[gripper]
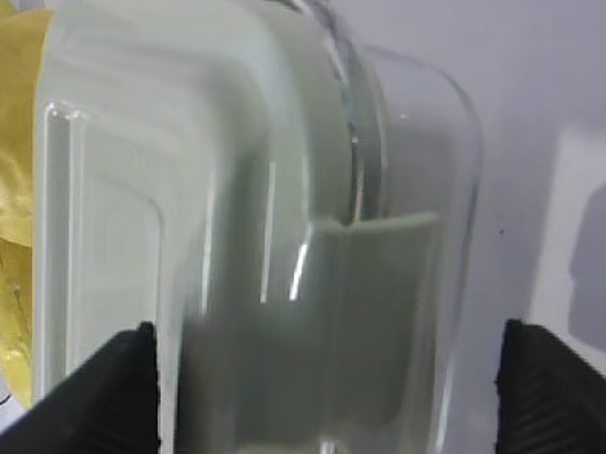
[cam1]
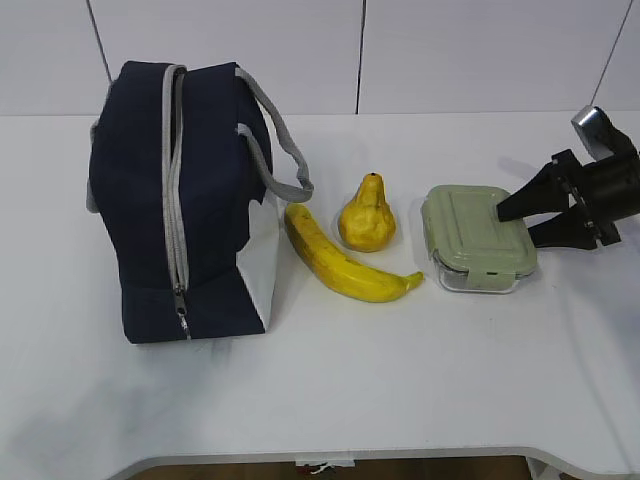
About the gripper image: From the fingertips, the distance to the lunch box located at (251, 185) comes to 36 mm.
